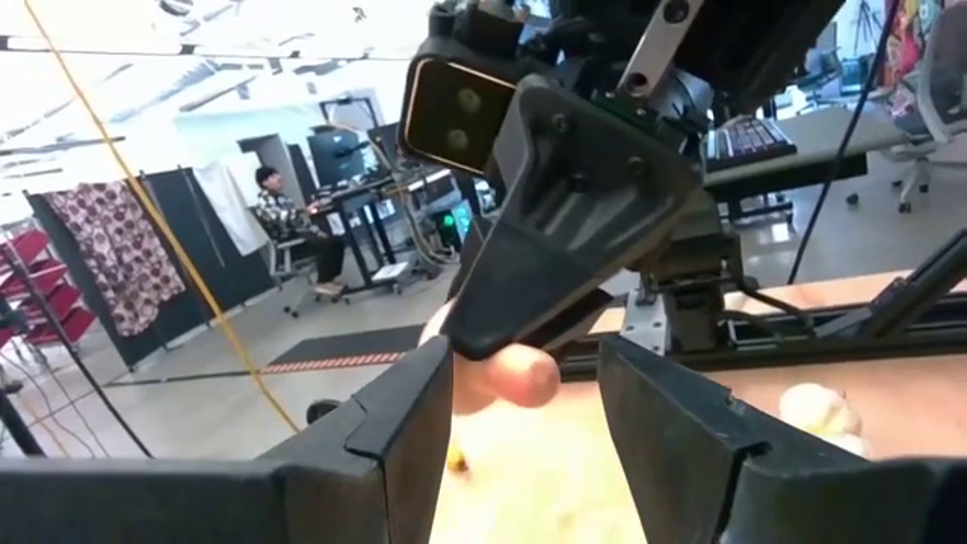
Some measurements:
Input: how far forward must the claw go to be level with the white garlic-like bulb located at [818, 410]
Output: The white garlic-like bulb located at [818, 410]: 18.2cm.
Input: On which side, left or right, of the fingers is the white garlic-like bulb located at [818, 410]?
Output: Right!
